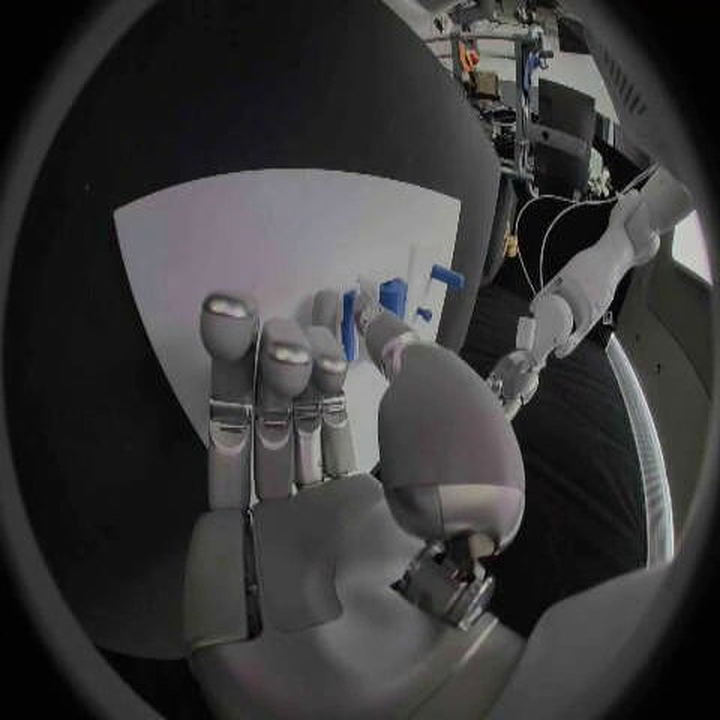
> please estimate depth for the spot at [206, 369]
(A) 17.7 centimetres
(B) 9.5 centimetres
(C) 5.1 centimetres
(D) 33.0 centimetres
(B)
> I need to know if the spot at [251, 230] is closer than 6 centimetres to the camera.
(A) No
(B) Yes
(A)
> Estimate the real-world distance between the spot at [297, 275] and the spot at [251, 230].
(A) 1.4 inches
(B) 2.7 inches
(A)
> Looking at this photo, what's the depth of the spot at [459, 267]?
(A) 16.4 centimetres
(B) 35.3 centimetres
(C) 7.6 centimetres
(B)
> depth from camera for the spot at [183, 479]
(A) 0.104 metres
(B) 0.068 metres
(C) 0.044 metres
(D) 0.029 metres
(A)
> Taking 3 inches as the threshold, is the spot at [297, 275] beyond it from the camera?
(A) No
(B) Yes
(B)
